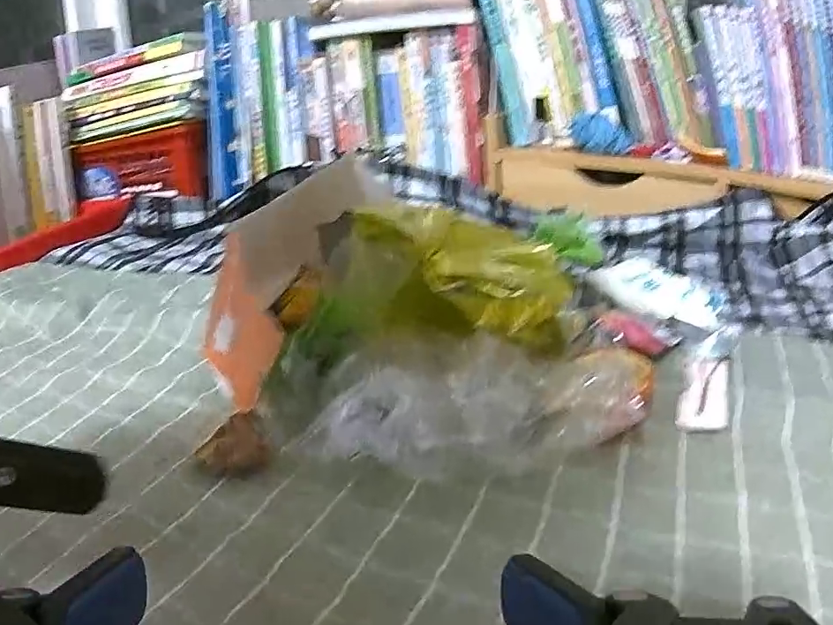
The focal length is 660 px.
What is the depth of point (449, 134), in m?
0.697
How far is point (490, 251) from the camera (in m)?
0.286
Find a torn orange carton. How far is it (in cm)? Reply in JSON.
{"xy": [248, 330], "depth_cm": 30.1}
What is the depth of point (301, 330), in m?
0.302
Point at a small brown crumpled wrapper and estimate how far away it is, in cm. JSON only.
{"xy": [236, 445], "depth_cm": 32.3}
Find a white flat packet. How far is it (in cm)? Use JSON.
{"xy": [702, 387], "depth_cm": 33.1}
